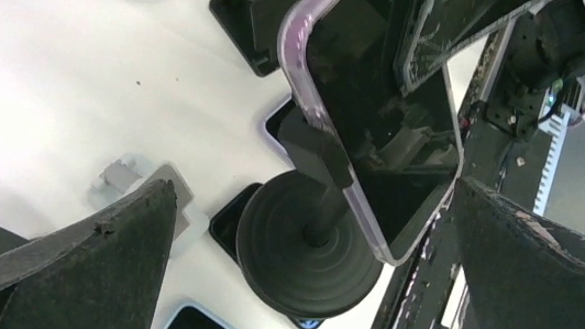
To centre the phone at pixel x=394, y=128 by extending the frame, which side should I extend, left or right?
right
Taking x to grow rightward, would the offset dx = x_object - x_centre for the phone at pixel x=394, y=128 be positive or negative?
positive
